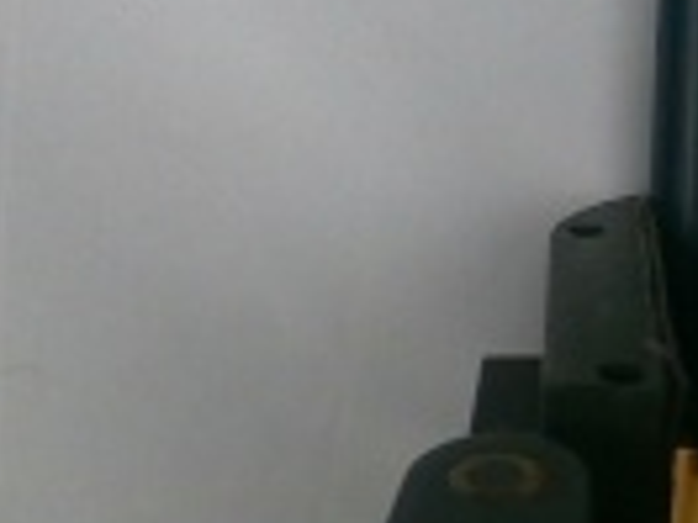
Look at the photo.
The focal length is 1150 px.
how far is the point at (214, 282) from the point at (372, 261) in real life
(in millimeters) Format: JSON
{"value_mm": 15}

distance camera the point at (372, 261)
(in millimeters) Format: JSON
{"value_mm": 109}

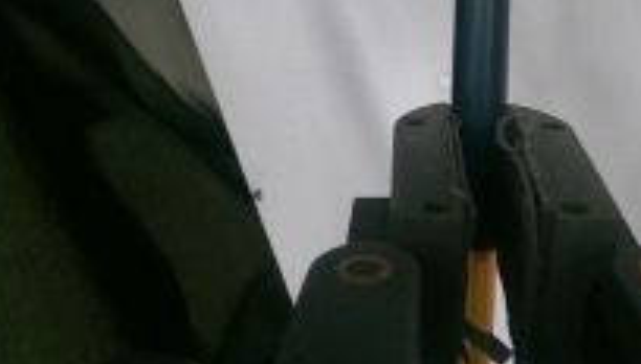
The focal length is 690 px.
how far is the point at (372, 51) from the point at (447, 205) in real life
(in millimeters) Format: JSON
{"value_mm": 92}

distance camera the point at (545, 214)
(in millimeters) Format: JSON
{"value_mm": 77}

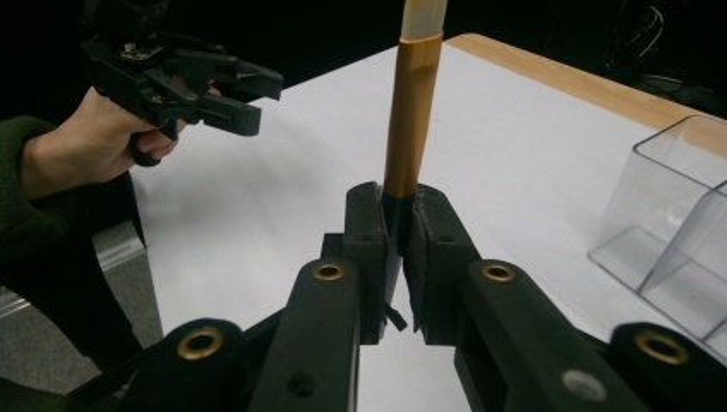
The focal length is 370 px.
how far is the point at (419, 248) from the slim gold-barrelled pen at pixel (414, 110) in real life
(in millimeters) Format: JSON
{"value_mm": 31}

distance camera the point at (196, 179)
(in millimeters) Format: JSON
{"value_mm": 422}

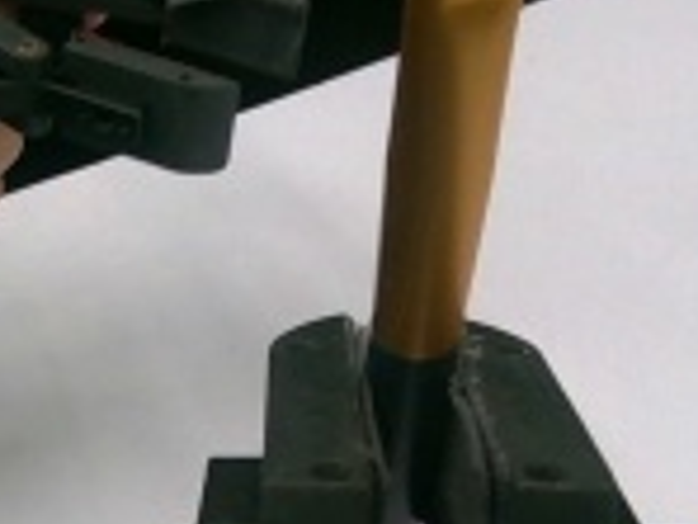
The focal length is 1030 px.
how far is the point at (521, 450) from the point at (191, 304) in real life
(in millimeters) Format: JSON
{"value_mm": 339}

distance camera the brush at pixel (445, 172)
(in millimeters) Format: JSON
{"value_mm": 85}

